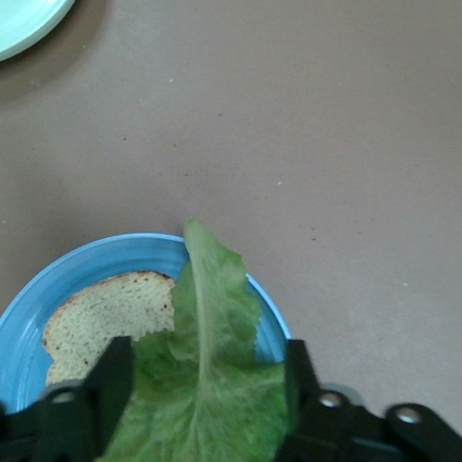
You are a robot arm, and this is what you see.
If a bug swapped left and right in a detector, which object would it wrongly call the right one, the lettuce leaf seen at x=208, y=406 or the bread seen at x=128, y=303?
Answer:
the bread
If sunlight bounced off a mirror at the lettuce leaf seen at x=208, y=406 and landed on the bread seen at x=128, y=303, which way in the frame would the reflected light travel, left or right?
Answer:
left
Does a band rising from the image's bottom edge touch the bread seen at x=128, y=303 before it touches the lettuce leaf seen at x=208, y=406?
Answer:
no
